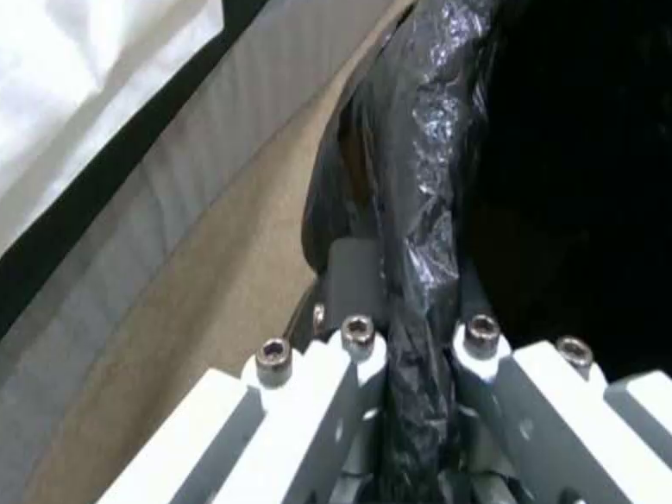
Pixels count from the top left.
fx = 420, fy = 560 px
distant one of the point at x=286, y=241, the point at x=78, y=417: The point at x=286, y=241
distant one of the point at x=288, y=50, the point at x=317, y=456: The point at x=288, y=50
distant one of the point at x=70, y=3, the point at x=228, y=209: The point at x=228, y=209
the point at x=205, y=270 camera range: 0.603 m
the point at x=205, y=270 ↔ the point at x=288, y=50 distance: 0.283 m
